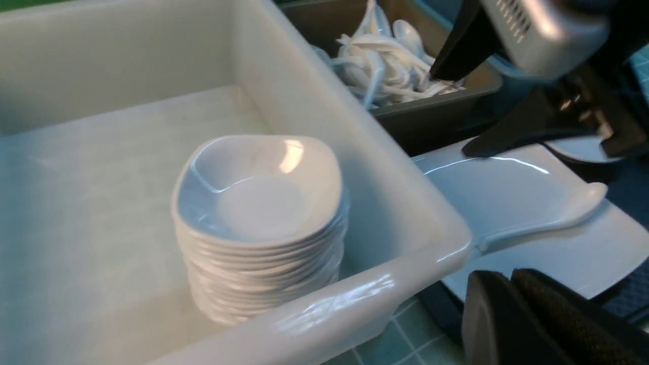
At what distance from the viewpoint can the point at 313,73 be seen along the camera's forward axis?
47.6 centimetres

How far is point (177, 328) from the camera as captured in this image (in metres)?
0.424

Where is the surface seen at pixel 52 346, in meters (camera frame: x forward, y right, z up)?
(0.410, -0.244, -0.141)

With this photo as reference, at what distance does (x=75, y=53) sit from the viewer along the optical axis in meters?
0.578

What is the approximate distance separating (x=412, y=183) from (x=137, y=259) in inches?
11.70

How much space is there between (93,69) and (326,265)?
445 mm

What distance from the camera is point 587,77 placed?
0.220m

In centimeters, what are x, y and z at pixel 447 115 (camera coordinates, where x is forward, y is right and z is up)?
(58.3, 15.4, 9.3)

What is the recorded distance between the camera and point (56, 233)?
1.636 ft

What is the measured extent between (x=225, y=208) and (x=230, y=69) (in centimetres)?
39.1

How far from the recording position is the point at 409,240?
374 millimetres

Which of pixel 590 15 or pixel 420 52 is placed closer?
pixel 590 15

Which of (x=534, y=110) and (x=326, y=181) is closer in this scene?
(x=534, y=110)

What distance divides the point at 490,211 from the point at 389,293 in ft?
0.901

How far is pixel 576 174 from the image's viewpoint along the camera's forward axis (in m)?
0.557

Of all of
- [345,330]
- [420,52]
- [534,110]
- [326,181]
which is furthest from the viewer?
[420,52]

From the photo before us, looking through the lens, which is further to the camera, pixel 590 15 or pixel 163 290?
pixel 163 290

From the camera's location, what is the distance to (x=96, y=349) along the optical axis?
0.409 m

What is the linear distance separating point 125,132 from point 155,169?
0.092 m

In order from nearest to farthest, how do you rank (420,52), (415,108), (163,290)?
(163,290), (415,108), (420,52)

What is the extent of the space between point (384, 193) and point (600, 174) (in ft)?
1.126

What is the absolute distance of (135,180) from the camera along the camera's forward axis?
55.7cm

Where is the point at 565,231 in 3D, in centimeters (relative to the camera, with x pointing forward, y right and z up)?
(51.3, 26.7, -4.9)
